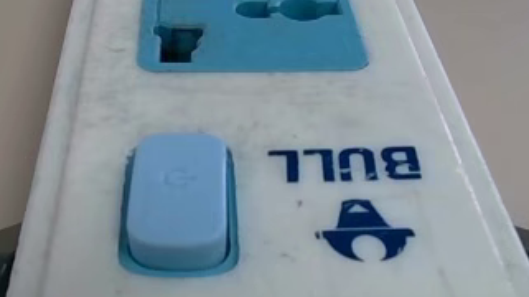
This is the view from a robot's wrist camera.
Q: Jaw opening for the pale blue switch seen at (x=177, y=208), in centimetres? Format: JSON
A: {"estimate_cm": 1.1}
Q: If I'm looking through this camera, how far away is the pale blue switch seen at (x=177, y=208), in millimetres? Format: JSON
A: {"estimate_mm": 71}
